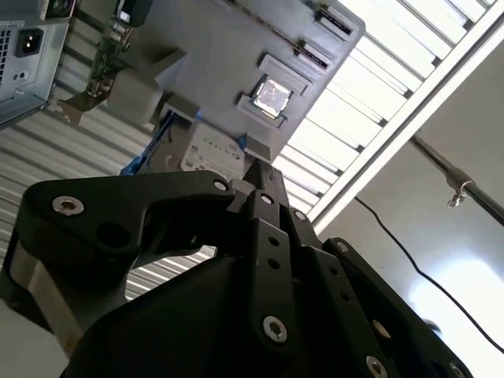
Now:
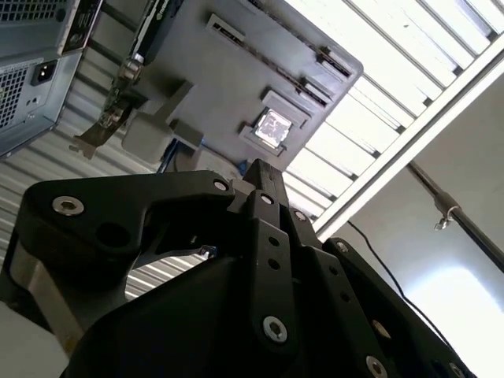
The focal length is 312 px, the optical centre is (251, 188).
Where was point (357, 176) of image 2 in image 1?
[364, 148]
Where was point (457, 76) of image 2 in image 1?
[467, 31]
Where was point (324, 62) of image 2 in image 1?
[323, 19]
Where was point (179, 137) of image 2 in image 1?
[174, 108]
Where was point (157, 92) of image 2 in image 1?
[149, 63]
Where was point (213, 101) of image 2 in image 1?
[208, 70]
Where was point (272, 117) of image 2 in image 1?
[271, 85]
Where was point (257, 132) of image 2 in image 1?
[256, 102]
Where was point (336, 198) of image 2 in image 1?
[342, 172]
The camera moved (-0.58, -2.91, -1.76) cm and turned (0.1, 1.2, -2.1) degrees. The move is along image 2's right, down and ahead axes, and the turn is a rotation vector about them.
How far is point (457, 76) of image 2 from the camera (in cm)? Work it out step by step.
Same point in image 1: (467, 31)
Lens distortion: small
Corrected for the turn = (467, 31) rotated by (-0.1, -1.2, 2.1) degrees = (463, 42)
Shift in y = 42 - 76 = -34 px
Pixels from centre = 42 - 188 = -146 px
Depth = (focal length * move down - pixels from centre * move ahead) / shift = (312 * (-2.91) - (-146) * (-1.76)) / (-34) = (-907.92 - 256.96) / (-34) = -1164.88 / (-34) = 34.3 cm
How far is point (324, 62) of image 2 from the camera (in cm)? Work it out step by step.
Same point in image 1: (323, 19)
Lens distortion: small
Corrected for the turn = (323, 19) rotated by (-0.1, -1.2, 2.1) degrees = (322, 23)
Shift in y = 23 - 62 = -39 px
Pixels from centre = 23 - 188 = -165 px
Depth = (focal length * move down - pixels from centre * move ahead) / shift = (312 * (-2.91) - (-165) * (-1.76)) / (-39) = (-907.92 - 290.4) / (-39) = -1198.32 / (-39) = 30.7 cm
